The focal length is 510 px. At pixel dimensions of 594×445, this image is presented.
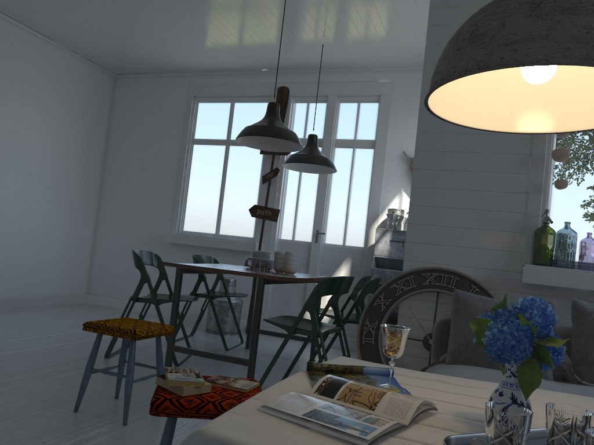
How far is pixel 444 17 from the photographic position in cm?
415

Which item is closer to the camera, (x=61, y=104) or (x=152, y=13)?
(x=152, y=13)

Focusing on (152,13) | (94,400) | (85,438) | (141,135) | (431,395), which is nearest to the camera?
(431,395)

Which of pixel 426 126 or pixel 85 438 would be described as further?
pixel 426 126

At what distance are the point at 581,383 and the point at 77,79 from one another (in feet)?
24.2

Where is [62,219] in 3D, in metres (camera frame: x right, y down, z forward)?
(-3.43, -0.18, 7.54)

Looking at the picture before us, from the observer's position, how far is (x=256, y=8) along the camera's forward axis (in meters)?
5.49

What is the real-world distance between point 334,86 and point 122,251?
4066 mm

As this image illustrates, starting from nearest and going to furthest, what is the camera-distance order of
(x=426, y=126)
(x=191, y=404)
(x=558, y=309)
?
(x=191, y=404)
(x=558, y=309)
(x=426, y=126)

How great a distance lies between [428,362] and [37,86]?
6.20m

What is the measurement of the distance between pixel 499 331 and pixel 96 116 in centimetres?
789

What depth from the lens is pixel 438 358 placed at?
3417mm

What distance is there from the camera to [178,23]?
6.06m

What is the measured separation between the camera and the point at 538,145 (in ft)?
12.5

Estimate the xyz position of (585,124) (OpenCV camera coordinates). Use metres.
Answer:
(0.89, -0.33, 1.59)

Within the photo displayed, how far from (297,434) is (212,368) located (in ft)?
12.2

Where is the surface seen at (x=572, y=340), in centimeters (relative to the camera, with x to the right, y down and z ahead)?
(172, 68, 321)

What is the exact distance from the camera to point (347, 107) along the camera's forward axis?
6.92 m

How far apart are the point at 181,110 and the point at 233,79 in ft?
3.11

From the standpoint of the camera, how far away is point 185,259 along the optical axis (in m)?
7.54

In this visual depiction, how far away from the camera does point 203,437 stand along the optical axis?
1073 millimetres

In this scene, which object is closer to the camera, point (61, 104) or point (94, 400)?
point (94, 400)

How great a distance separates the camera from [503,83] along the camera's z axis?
168 centimetres
